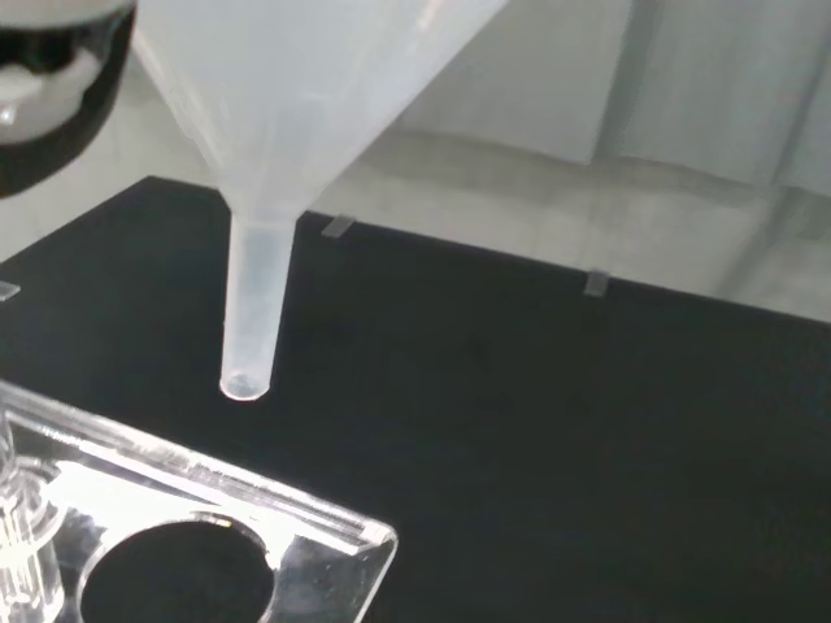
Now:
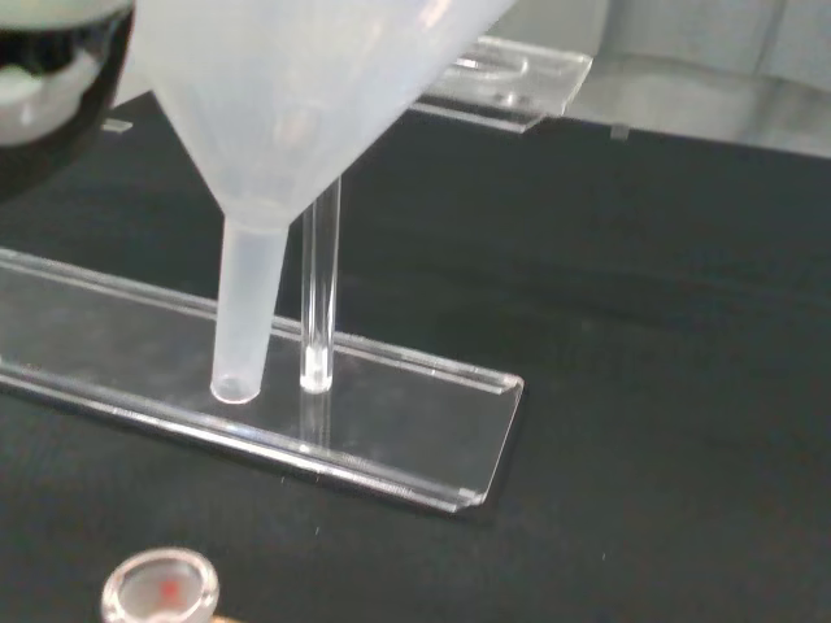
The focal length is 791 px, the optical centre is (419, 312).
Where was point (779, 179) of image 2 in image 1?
[779, 366]
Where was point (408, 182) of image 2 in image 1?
[324, 378]
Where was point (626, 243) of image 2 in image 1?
[571, 489]
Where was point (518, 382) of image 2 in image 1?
out of view
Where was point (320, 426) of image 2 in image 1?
out of view
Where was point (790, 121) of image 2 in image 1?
[811, 237]
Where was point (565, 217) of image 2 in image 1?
[503, 440]
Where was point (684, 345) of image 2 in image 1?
out of view
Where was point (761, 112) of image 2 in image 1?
[778, 226]
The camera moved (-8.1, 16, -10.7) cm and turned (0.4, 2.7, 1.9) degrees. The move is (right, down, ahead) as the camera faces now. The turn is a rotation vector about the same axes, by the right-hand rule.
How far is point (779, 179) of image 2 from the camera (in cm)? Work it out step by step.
Match in image 1: (779, 366)
Lens distortion: small
With the camera's turn undone = (779, 366) rotated by (-0.4, -2.7, -1.9) degrees = (737, 359)
Parallax in y = 359 - 179 = 180 px
Pixels from centre = 359 - 312 = 47 px
Depth = (focal length * move down - pixels from centre * move ahead) / parallax = (791 * 16 - 47 * (-10.7)) / 180 = (12656 - (-502.9)) / 180 = 13158.9 / 180 = 73.1 cm
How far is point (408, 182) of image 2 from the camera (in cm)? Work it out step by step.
Match in image 1: (324, 378)
Lens distortion: small
With the camera's turn undone = (324, 378) rotated by (-0.4, -2.7, -1.9) degrees = (288, 388)
Parallax in y = 388 - 182 = 206 px
Pixels from centre = 388 - 312 = 76 px
Depth = (focal length * move down - pixels from centre * move ahead) / parallax = (791 * 16 - 76 * (-10.7)) / 206 = (12656 - (-813.2)) / 206 = 13469.2 / 206 = 65.4 cm
